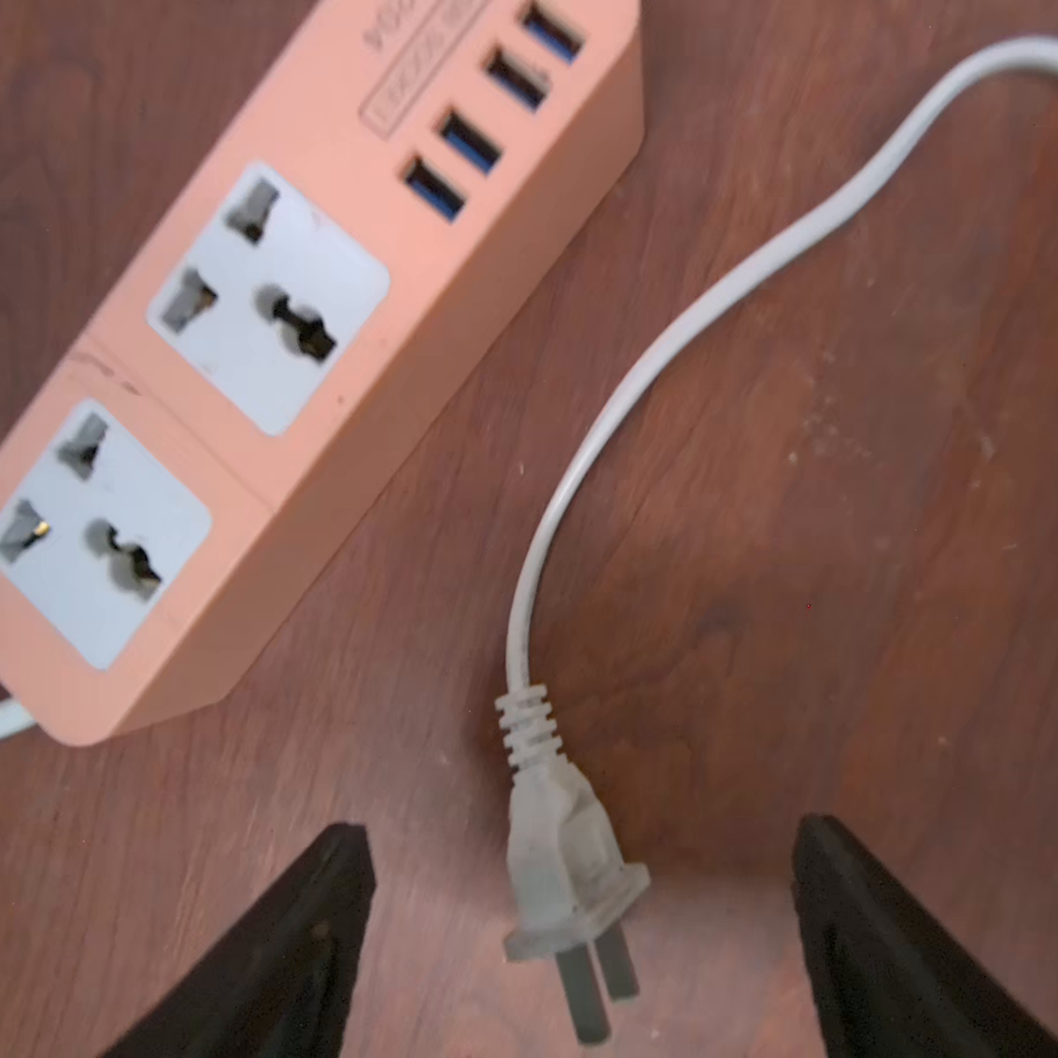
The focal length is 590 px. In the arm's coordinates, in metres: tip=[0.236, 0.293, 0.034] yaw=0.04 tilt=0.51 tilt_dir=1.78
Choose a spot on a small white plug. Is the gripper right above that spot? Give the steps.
Small white plug: pixel (575, 879)
Spot straight below the gripper: (604, 806)
Error right in the image ≈ -0.003 m
Error up in the image ≈ -0.008 m
Image right, in the arm's axes = (cos(yaw), sin(yaw)) = (cos(0.04), sin(0.04)) = (0.999, 0.040)
Image up, in the arm's axes = (-sin(yaw), cos(yaw)) = (-0.040, 0.999)
Move = error right * image right + error up * image up = -0.003 * (0.999, 0.040) + (-0.008) * (-0.040, 0.999) = (-0.003, -0.008) m
Goal = tip + move = (0.236, 0.293) + (-0.003, -0.008) = (0.233, 0.285) m
Distance to move = sqrt((-0.003)^2 + (-0.008)^2) = 0.009 m
Lined up (within 0.02 m)? 0.009 < 0.02, so yes
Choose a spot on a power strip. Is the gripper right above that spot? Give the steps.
Power strip: pixel (428, 145)
Spot straight below the gripper: (604, 806)
Error right in the image ≈ -0.027 m
Error up in the image ≈ 0.109 m
Image right, in the arm's axes = (cos(yaw), sin(yaw)) = (cos(0.04), sin(0.04)) = (0.999, 0.040)
Image up, in the arm's axes = (-sin(yaw), cos(yaw)) = (-0.040, 0.999)
Move = error right * image right + error up * image up = -0.027 * (0.999, 0.040) + 0.109 * (-0.040, 0.999) = (-0.031, 0.108) m
Goal = tip + move = (0.236, 0.293) + (-0.031, 0.108) = (0.205, 0.401) m
Distance to move = sqrt((-0.031)^2 + 0.108^2) = 0.112 m
Lined up (within 0.02 m)? 0.112 >= 0.02, so no
